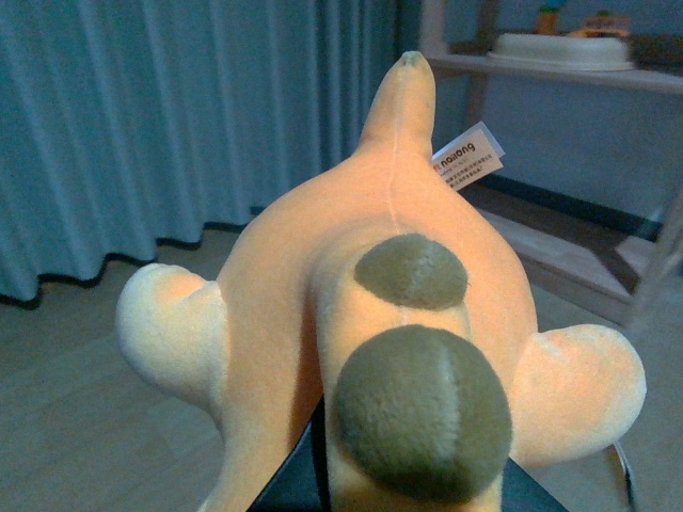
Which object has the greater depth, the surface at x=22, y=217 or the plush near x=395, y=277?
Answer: surface at x=22, y=217
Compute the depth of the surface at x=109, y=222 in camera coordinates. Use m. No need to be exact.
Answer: 1.10
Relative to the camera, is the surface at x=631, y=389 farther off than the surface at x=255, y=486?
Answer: Yes
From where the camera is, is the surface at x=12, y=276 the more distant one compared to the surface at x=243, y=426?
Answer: Yes
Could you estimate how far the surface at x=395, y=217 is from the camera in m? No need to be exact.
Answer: 0.13
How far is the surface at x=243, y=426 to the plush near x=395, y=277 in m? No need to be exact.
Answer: 0.07
